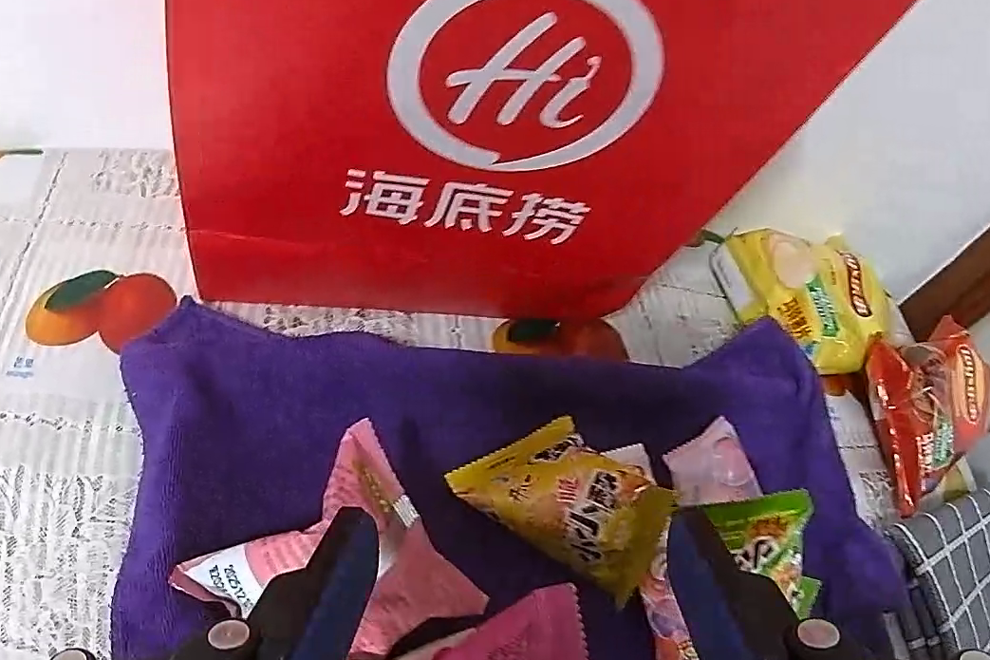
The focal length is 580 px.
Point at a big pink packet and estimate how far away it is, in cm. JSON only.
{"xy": [419, 587], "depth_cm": 17.5}
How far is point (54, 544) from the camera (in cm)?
16.7
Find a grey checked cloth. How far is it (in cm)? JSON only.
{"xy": [978, 556], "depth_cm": 32.6}
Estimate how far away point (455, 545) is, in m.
0.231
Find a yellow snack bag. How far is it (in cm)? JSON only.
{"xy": [819, 291], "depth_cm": 34.8}
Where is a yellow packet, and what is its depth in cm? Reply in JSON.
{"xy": [588, 509], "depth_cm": 21.5}
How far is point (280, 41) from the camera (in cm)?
13.7
